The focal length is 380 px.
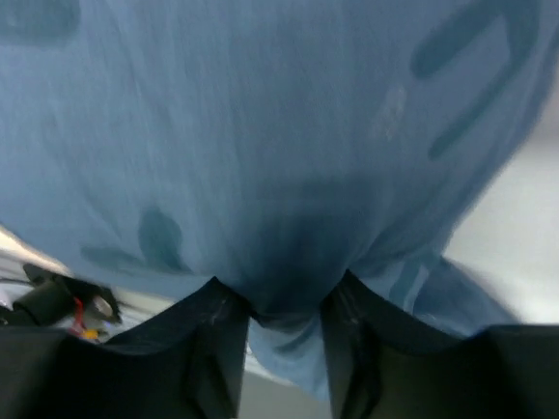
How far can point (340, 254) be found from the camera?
0.12m

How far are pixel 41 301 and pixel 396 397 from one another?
1.848 feet

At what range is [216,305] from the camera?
0.305ft

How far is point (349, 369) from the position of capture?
84mm

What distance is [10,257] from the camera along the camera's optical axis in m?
0.62

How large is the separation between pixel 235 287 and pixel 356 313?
0.128 ft

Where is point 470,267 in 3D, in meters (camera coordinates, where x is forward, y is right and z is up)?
(0.229, 0.117, -0.036)

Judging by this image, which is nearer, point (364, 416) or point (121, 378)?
point (121, 378)

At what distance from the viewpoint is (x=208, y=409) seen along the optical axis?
0.240 feet

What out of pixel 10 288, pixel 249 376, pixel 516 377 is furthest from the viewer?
pixel 10 288

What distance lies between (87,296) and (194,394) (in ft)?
1.74

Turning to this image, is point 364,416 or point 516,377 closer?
point 516,377

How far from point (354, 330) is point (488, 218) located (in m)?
0.17

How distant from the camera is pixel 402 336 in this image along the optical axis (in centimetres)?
7.1

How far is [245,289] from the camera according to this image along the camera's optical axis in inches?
4.71

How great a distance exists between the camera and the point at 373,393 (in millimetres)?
64

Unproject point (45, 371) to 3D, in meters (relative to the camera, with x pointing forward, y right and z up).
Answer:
(0.031, -0.019, -0.013)

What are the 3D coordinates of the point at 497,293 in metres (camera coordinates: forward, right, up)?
(0.227, 0.133, -0.051)

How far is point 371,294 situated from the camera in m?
0.10

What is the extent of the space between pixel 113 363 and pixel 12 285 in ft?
2.52

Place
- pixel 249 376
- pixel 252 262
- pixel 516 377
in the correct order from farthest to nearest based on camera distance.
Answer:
pixel 249 376 > pixel 252 262 > pixel 516 377
